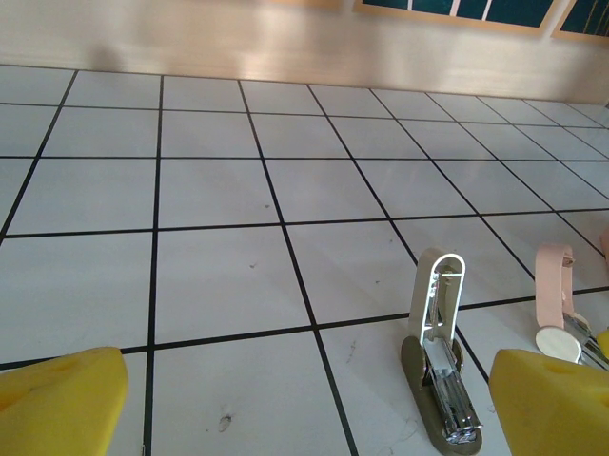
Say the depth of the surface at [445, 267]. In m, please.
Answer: 0.21 m
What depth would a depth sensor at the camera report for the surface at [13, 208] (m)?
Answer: 0.28 m
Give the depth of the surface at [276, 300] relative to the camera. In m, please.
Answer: 0.26 m
